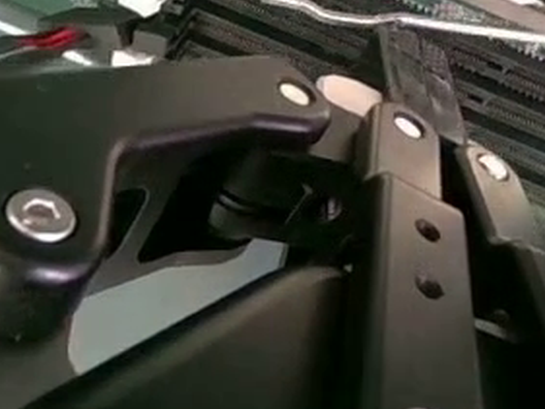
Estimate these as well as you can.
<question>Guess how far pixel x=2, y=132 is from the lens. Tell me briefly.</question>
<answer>Maybe 82mm.</answer>
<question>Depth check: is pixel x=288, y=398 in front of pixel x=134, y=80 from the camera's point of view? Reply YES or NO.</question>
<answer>YES</answer>
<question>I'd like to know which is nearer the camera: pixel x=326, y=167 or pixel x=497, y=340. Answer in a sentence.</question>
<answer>That's pixel x=497, y=340.</answer>
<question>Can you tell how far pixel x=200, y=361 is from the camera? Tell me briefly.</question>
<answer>Close to 74mm.</answer>
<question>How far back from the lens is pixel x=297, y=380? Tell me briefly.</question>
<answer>Estimated at 77mm.</answer>
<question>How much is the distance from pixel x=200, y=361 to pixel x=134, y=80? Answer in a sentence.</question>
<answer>I get 41mm.</answer>
